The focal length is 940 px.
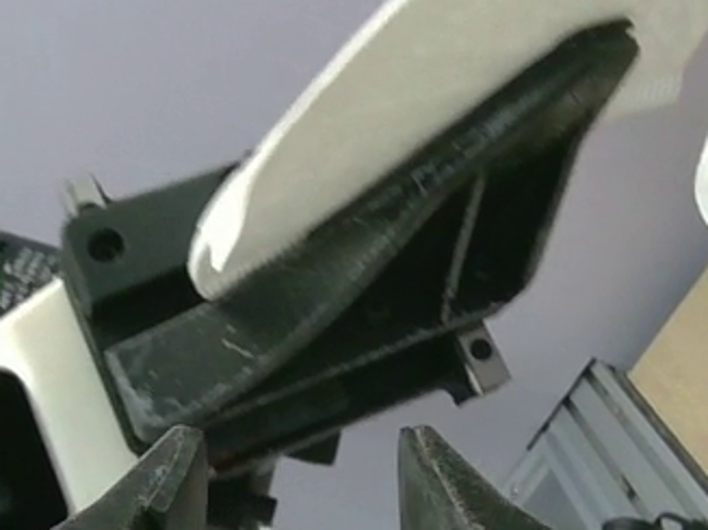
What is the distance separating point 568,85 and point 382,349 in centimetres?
7.5

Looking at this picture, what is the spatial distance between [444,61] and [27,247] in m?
0.18

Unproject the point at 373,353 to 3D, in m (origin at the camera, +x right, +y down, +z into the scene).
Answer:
(0.004, 0.021, 0.217)

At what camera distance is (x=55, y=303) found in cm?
21.7

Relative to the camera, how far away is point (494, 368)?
240mm

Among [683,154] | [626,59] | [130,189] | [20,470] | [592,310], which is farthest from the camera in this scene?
[592,310]

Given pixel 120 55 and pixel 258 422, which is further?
pixel 120 55

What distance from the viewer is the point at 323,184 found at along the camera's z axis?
18.1cm

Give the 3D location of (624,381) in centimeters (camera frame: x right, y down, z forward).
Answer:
(21.4, 9.4, 75.1)

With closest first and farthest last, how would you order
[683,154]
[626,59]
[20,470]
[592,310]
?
[626,59], [20,470], [683,154], [592,310]

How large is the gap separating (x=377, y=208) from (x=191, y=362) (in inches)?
1.99

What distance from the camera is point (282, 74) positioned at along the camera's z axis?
645 millimetres

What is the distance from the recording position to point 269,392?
20.6 centimetres

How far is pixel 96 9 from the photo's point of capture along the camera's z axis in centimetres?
60.9

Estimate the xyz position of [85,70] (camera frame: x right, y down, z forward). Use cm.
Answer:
(-17.8, -12.8, 62.5)

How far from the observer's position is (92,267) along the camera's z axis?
0.664ft

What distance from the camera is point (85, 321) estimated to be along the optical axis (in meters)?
0.21

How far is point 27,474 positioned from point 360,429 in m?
0.58

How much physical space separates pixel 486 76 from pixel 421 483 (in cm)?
8.1

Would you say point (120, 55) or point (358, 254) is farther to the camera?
point (120, 55)

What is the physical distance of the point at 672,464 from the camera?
65.8cm

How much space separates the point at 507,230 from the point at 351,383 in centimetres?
5.2

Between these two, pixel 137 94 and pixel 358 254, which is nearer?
pixel 358 254
